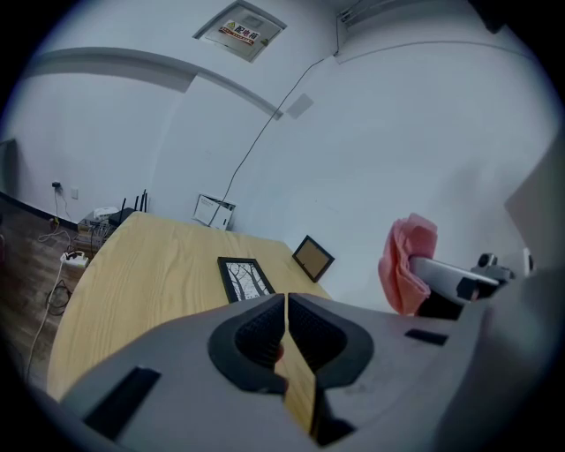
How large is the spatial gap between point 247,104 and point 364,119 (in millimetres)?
776

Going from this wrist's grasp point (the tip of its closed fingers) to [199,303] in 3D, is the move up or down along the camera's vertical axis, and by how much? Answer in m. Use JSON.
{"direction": "down", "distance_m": 0.086}

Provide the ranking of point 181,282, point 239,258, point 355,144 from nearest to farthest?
point 181,282 → point 239,258 → point 355,144

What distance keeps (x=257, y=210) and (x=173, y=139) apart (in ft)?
2.52

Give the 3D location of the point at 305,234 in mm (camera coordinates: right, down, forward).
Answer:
(94, 35, 557)

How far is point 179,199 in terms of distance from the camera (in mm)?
830

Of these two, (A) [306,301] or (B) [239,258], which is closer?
(A) [306,301]

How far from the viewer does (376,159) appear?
14.86 inches

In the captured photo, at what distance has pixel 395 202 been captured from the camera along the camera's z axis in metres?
0.32

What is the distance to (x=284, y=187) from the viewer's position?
2.428 feet

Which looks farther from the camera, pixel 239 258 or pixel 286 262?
pixel 286 262

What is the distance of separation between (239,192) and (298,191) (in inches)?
22.17

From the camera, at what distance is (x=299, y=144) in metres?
0.72

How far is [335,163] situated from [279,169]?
40.8 cm

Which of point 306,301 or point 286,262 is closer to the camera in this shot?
point 306,301

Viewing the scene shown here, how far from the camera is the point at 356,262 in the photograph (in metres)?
0.38

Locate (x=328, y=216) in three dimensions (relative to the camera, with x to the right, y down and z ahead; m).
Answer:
(0.170, -0.036, 0.487)

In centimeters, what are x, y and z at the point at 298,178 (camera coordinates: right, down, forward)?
(7.8, -24.5, 66.3)

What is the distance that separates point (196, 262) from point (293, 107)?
3.650 ft

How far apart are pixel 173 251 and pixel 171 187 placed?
0.80 meters

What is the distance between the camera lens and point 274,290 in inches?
12.29

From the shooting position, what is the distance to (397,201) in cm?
31.3

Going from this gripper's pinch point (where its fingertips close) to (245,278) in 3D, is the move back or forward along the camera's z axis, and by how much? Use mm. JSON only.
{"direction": "forward", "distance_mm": 196}

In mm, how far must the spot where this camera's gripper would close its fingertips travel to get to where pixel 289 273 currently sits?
339

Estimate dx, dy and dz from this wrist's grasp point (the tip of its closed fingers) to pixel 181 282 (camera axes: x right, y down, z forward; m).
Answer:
(-0.208, 0.056, 0.103)

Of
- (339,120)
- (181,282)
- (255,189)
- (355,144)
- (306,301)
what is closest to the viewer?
(306,301)

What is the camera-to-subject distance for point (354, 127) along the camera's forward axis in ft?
1.51
